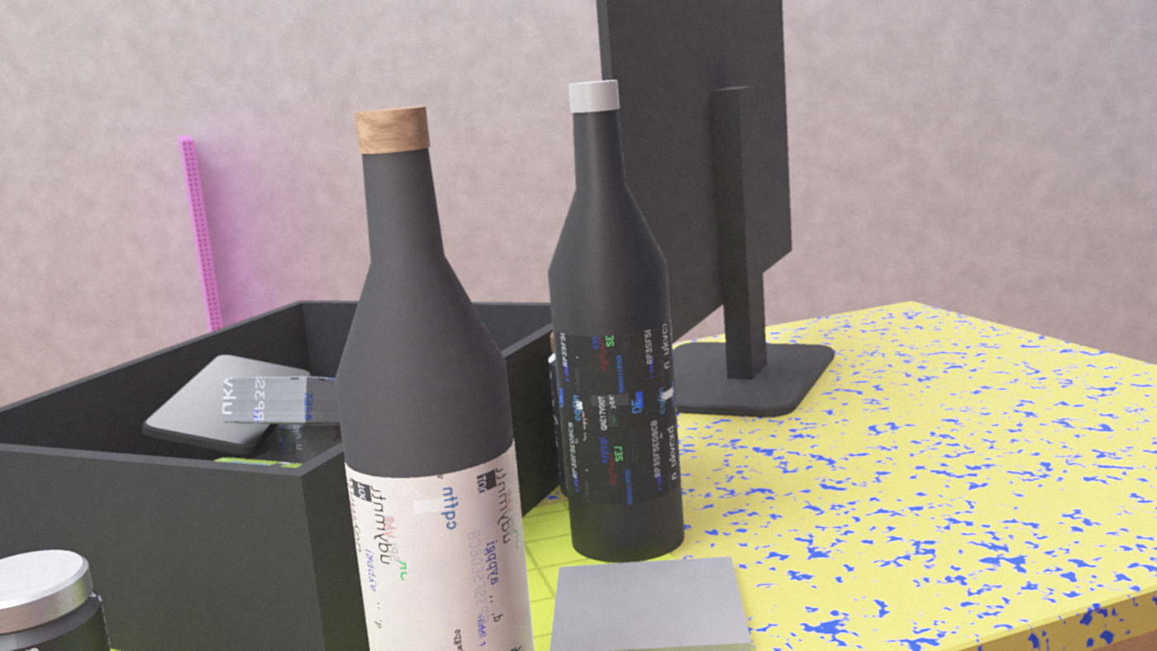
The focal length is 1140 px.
Q: Tell me the distance from the viewpoint to the bottle at (613, 353). (Unit: m)
A: 0.699
Q: Which is closer to where the photo was taken from, the phone at (205, 409) or the point at (366, 85)?
A: phone at (205, 409)
Q: What's the distance from my viewpoint to the box at (280, 401), in m?
A: 0.737
Q: Depth check: is the monitor at (712, 186) in front of the point at (70, 159) from the camera's point of view? True or false?
A: true
